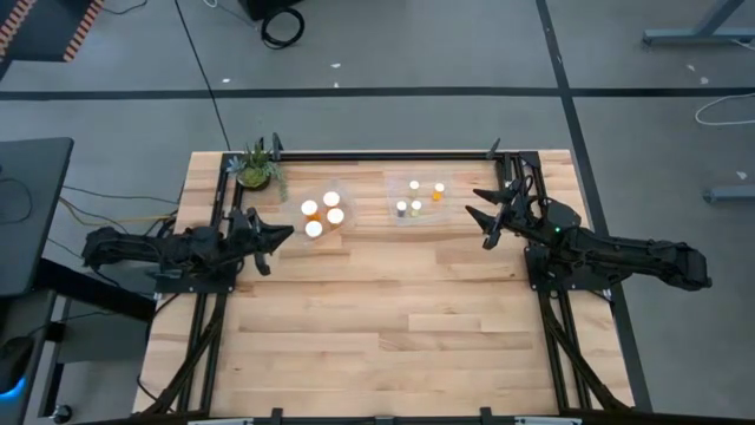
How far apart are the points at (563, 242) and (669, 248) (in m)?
0.207
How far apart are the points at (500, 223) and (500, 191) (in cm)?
7.7
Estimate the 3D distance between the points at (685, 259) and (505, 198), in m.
0.396
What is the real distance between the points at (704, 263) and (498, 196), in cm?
44.7
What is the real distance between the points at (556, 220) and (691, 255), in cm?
31.6
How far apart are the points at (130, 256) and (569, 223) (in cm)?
101.0
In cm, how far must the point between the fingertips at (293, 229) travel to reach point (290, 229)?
0.9
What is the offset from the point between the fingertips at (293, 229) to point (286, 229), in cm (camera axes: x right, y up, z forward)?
-1.7, 0.0, -0.1
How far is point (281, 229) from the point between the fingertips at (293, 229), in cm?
2.8
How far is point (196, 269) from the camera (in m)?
0.897
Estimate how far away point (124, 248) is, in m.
0.850
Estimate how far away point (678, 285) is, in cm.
80.5
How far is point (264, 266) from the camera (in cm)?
82.1
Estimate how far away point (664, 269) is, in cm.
80.2
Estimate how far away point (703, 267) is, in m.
0.792
